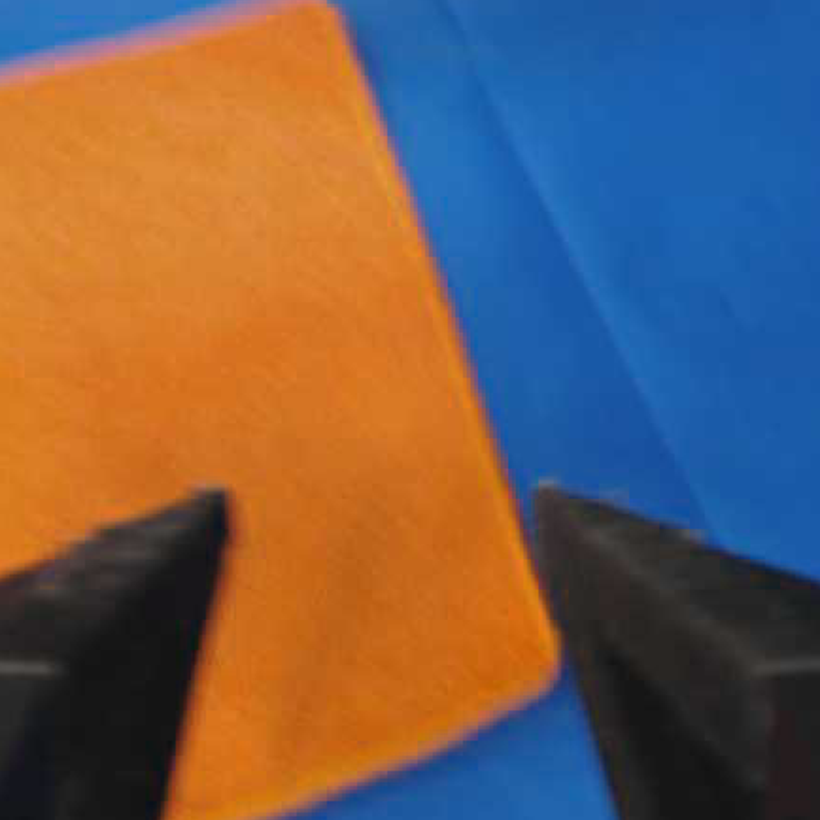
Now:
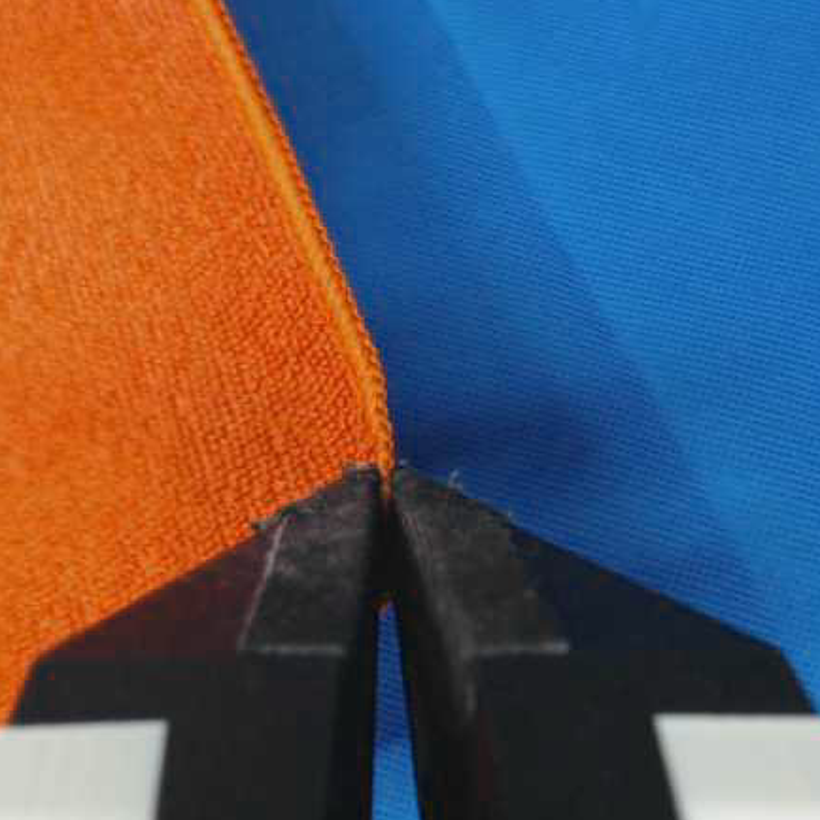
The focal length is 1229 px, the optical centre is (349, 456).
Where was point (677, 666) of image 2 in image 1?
on the gripper
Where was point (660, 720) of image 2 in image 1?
on the gripper
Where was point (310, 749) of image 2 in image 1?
on the gripper
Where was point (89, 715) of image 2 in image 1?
on the gripper
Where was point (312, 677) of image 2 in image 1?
on the gripper
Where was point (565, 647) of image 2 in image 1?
on the gripper
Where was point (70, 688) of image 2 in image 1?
on the gripper
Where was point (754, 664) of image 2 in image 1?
on the gripper
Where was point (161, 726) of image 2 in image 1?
on the gripper
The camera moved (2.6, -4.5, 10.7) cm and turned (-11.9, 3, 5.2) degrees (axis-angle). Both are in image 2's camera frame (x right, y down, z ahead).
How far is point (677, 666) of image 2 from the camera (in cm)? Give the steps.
In image 1: it moves with the camera, so can't triangulate
Depth ≈ 8.7 cm
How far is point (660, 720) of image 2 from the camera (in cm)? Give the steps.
In image 1: it moves with the camera, so can't triangulate
Depth ≈ 8.0 cm
